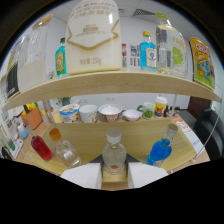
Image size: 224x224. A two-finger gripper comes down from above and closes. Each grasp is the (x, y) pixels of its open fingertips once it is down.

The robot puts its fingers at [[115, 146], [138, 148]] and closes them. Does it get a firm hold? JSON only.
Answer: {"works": false, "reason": "finger_hits_object"}

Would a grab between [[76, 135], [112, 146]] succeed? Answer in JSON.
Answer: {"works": false, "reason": "finger_hits_object"}

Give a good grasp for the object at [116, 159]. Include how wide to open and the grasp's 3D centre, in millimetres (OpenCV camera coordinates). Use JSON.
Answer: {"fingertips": [[99, 150], [129, 149]], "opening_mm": 42, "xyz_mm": [4, 54, 116]}

